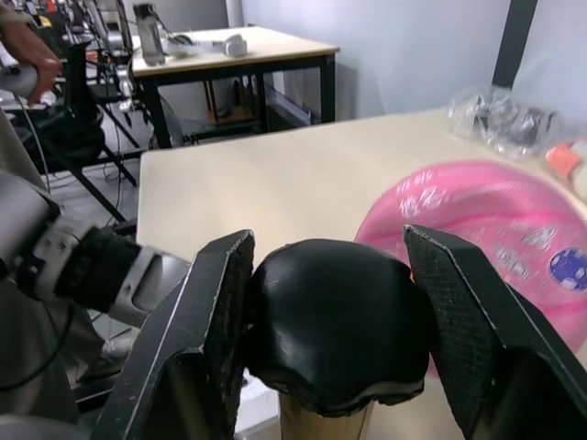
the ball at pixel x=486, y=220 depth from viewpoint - 23.1 centimetres
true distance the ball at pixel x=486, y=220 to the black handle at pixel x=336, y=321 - 19.8 centimetres
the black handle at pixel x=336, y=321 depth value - 7.3 centimetres
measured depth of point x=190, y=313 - 6.2 centimetres
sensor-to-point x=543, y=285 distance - 22.0 centimetres
